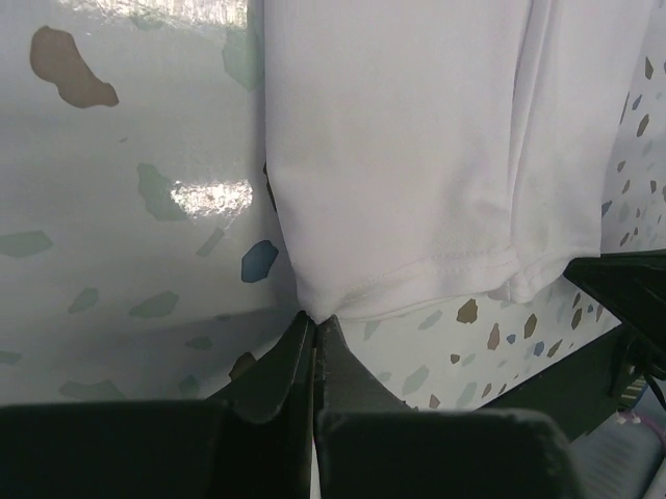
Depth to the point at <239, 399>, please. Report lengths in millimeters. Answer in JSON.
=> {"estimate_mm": 72}
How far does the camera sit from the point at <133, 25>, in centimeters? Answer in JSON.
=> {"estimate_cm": 9.7}
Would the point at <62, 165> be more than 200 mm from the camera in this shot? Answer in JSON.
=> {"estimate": false}
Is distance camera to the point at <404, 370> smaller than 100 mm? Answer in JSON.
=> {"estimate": false}
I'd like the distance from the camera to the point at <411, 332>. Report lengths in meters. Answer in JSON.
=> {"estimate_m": 0.199}
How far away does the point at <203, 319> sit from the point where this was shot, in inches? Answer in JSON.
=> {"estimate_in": 5.2}
